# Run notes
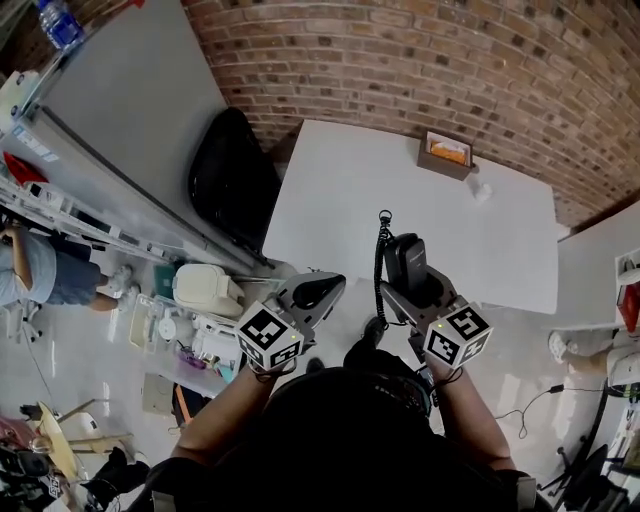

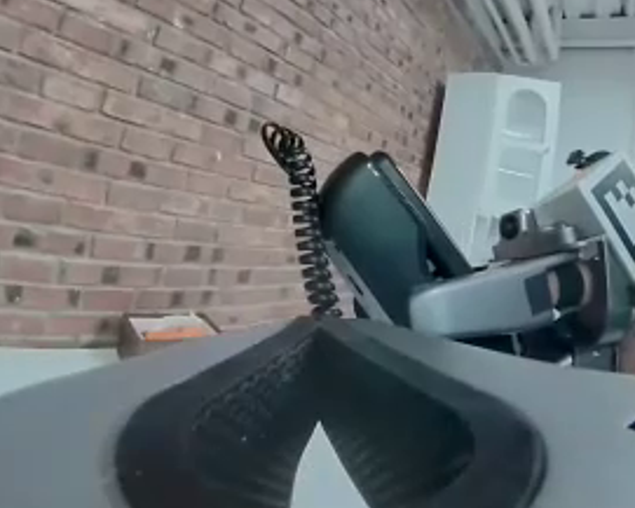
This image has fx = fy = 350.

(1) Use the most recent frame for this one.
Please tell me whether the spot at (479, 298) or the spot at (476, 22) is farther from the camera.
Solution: The spot at (476, 22).
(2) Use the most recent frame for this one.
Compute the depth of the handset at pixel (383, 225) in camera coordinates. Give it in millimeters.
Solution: 184 mm.
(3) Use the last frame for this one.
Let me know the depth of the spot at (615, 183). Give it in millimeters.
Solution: 178 mm.
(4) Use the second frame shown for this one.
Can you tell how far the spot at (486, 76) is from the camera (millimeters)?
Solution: 1434 mm.
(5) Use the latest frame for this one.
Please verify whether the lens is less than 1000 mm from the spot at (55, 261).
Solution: Yes.
